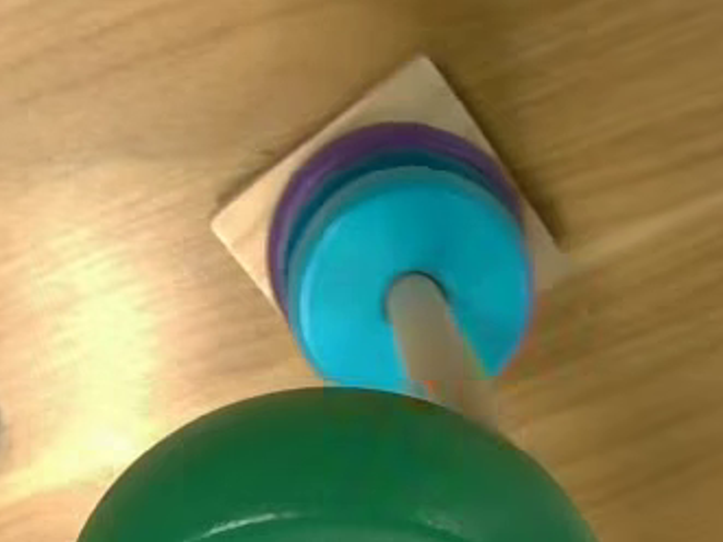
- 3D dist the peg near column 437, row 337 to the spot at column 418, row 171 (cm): 5.5
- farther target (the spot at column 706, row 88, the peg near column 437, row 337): spot at column 706, row 88
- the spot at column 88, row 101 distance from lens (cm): 27.2
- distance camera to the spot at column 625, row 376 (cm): 31.1
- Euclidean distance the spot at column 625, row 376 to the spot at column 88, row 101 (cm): 20.8
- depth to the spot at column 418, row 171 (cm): 21.7
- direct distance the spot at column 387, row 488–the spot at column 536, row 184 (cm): 22.7
